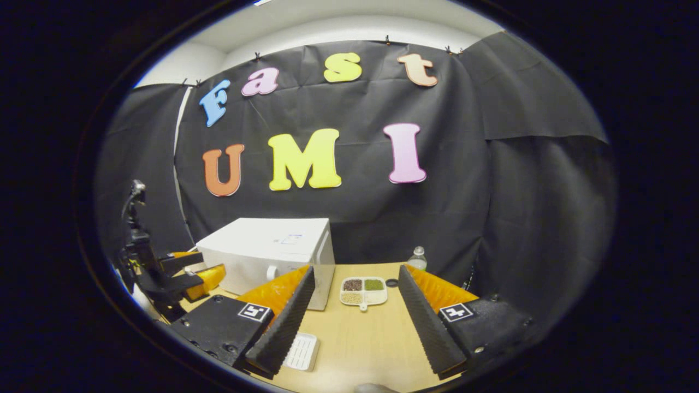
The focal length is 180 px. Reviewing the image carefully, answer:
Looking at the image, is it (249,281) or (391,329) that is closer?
(391,329)

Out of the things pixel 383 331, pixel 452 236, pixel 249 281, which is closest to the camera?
pixel 383 331

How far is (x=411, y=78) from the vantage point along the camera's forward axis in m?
0.647

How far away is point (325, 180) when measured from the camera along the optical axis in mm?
805

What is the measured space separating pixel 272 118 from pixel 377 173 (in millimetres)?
624

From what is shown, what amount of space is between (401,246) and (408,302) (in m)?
0.763

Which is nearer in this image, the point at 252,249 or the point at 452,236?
the point at 252,249

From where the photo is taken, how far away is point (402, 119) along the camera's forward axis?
2.309 ft

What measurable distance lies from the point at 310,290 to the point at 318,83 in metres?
0.963

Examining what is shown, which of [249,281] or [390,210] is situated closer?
[249,281]

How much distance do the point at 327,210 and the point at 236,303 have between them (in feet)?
2.499

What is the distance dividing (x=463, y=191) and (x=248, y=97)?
1276 mm

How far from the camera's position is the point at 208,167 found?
783 millimetres

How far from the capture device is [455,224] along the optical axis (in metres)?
0.764

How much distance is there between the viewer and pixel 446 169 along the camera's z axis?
722mm

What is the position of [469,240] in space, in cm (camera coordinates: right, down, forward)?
(63.2, 24.4, 77.2)

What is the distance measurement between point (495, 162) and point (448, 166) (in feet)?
0.901

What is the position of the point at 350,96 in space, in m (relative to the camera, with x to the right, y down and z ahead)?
(-0.009, -0.574, 0.713)

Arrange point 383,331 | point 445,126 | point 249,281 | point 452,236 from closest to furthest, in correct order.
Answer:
point 383,331, point 249,281, point 445,126, point 452,236

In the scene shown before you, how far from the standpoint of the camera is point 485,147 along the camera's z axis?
2.175 feet

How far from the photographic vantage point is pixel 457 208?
0.747m

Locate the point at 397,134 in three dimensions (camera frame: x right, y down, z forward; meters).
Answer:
(0.200, -0.336, 0.714)

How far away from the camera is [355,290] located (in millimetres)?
537
